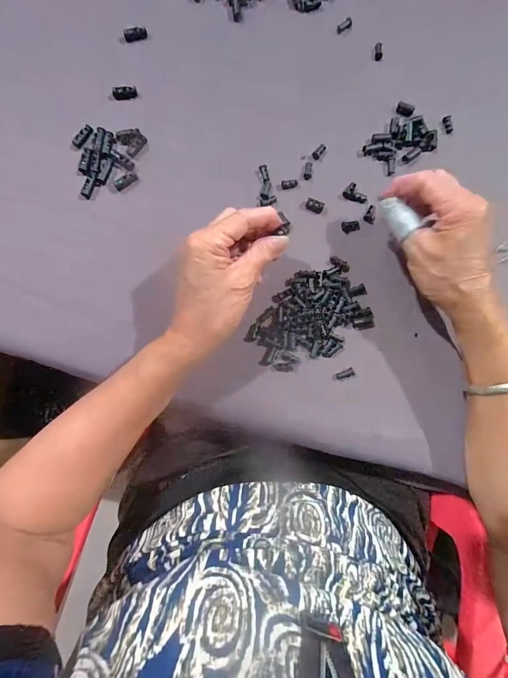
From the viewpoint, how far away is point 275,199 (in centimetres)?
33.7

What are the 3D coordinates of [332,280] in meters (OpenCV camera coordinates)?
(0.076, -0.057, 0.324)

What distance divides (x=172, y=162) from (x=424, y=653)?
0.718m

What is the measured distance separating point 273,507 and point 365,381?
14.1 centimetres

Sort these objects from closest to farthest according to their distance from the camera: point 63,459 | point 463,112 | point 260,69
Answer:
point 63,459, point 463,112, point 260,69

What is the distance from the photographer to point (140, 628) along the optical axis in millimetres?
193

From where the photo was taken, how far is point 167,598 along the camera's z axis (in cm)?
20.9

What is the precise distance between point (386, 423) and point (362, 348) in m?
0.072

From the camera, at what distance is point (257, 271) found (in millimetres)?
270

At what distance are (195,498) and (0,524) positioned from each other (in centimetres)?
15.0

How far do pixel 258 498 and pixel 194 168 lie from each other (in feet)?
1.945

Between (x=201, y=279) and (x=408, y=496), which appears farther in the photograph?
(x=408, y=496)

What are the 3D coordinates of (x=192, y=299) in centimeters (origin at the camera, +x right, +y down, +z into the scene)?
(-4.6, -3.0, 24.9)

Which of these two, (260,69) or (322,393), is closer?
(322,393)

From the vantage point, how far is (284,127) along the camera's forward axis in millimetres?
663

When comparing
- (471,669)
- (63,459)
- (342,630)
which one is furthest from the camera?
(471,669)

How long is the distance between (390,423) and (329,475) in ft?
0.386

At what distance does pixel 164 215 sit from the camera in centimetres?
65.3

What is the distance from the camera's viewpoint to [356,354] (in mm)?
318

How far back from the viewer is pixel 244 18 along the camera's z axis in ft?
1.839

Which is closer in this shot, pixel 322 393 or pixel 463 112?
pixel 322 393

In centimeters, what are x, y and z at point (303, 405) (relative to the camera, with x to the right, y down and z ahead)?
(4.6, 6.1, 30.7)

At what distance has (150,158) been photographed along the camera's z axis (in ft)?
1.937
